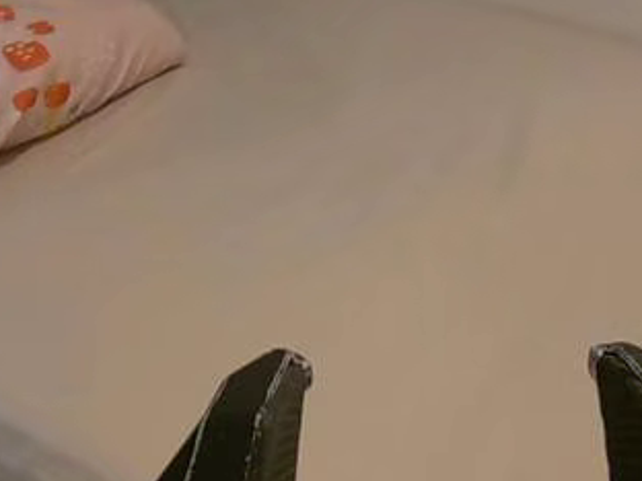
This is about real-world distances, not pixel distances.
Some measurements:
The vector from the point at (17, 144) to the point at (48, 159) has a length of 4.3 cm.
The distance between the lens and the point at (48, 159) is 89.7 cm.
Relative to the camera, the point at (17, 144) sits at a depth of 91.4 cm.
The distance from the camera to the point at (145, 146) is 89.0 cm.
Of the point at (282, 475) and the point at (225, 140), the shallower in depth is the point at (282, 475).
